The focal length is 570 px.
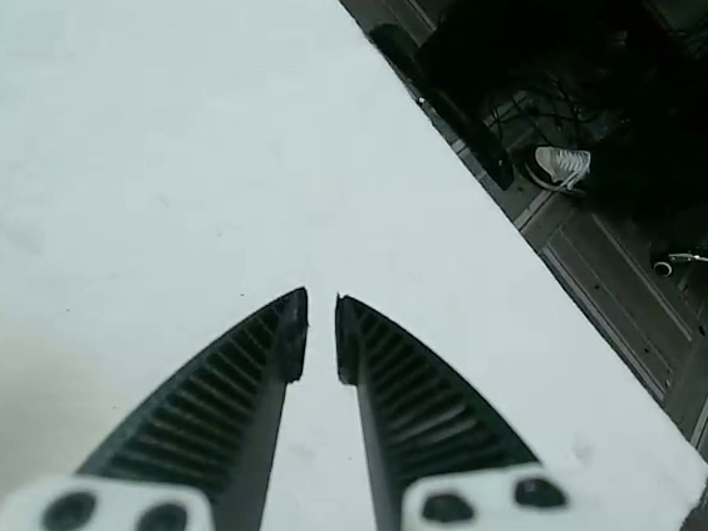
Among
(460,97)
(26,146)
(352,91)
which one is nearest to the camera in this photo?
(26,146)

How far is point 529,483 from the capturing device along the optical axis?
8.2 centimetres

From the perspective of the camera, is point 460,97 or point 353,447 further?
point 460,97

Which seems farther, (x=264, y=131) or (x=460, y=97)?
(x=460, y=97)

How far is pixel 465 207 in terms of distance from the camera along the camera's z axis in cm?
31.1

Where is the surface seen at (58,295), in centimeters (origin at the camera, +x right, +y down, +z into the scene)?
(-10.3, 1.0, 19.7)

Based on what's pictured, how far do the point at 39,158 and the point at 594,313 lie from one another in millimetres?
1472

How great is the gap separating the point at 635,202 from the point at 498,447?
172.9cm

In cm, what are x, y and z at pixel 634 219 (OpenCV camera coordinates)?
(81.5, -13.6, 168.1)

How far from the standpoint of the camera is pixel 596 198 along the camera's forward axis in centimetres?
166.4

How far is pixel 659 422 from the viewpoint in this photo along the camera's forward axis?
325 millimetres

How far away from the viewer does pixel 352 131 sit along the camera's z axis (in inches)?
11.40

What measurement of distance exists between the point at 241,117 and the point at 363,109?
0.230ft

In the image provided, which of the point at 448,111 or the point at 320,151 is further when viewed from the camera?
the point at 448,111

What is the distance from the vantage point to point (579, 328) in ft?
1.055

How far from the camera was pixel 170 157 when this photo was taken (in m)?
0.235

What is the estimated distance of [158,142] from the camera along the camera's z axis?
0.769 ft

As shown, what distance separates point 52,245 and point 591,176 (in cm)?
166.4

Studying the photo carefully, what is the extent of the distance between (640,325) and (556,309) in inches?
55.05

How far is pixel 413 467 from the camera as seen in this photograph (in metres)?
0.089

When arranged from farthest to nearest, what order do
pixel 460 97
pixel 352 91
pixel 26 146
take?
pixel 460 97, pixel 352 91, pixel 26 146

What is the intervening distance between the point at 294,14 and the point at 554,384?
0.235 metres

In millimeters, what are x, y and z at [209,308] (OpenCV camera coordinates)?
(-57, 17, 223)
